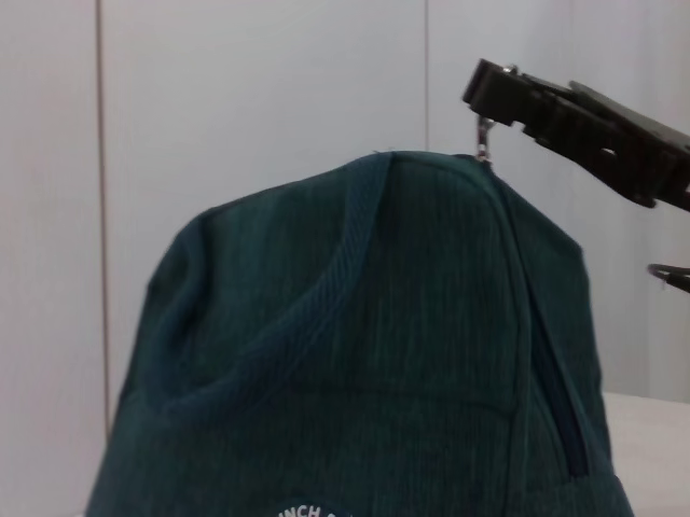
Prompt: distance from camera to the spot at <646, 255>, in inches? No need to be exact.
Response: 47 inches

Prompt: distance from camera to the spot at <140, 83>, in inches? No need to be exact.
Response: 19 inches

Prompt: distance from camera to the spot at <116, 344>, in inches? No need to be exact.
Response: 19 inches

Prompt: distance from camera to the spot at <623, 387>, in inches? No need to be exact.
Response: 45 inches

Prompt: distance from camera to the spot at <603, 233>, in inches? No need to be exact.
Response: 42 inches

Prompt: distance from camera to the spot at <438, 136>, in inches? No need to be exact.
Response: 29 inches

